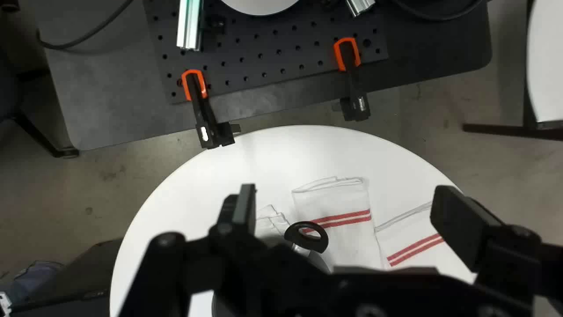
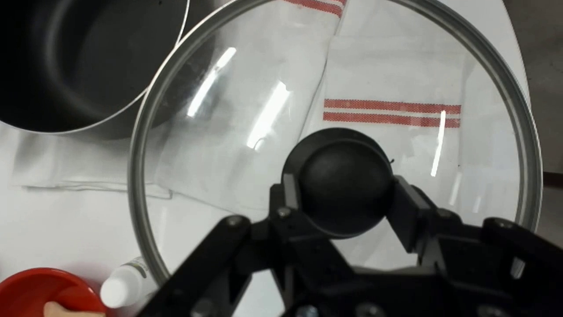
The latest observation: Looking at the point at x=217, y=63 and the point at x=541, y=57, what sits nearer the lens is the point at x=217, y=63.
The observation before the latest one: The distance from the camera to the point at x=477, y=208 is 13.4 centimetres.
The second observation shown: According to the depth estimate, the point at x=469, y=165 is 34.2 centimetres from the camera.
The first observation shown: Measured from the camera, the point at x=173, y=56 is 50.5 centimetres away.
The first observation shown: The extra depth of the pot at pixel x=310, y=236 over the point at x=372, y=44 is 11.0 centimetres.
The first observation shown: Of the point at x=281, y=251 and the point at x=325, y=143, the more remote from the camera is the point at x=325, y=143.
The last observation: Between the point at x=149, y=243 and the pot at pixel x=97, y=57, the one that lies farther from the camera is the pot at pixel x=97, y=57.
